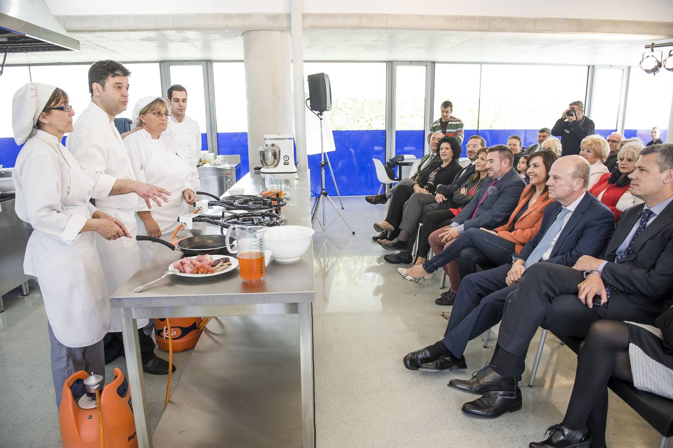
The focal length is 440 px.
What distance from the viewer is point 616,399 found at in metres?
2.10

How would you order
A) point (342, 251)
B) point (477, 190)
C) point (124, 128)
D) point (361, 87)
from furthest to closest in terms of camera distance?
1. point (361, 87)
2. point (124, 128)
3. point (342, 251)
4. point (477, 190)

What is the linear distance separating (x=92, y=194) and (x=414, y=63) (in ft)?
22.9

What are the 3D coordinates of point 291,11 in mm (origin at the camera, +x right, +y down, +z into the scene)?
(-507, -2418, 5035)

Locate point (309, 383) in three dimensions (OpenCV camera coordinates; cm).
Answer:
(-9, 52, 144)

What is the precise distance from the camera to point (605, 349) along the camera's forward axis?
1603 millimetres

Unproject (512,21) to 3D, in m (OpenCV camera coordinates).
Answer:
(2.20, -2.53, 5.52)

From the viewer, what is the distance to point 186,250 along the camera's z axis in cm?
164

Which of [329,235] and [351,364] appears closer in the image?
[351,364]

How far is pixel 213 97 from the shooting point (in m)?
7.74

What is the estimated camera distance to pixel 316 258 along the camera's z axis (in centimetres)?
434

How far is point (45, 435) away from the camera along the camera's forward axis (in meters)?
1.88

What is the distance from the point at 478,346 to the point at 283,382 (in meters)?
1.21

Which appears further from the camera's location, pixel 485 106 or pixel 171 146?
pixel 485 106

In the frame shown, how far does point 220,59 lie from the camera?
7594 millimetres

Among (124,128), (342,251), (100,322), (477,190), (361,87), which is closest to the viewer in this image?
(100,322)

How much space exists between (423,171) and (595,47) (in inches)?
159

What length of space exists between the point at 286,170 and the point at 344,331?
184 cm

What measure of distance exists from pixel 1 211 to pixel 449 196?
363 centimetres

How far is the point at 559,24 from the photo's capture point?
5.59 meters

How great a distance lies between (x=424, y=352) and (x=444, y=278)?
1259 mm

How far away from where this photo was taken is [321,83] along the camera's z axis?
16.3 feet

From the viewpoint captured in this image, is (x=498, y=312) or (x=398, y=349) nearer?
(x=498, y=312)
